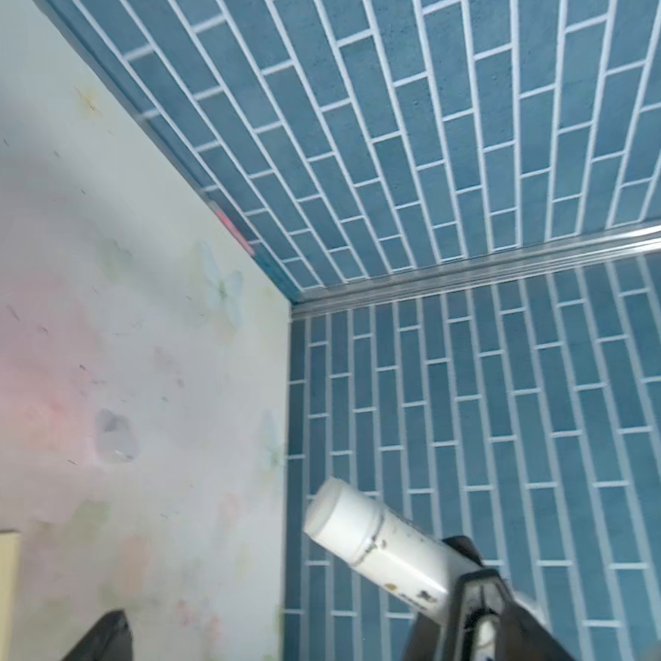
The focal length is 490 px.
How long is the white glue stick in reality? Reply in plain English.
It comes to about 5.8 centimeters.

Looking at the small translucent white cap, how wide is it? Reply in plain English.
About 2.4 centimeters, judging by the image.

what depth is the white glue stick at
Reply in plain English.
About 17.7 centimeters.

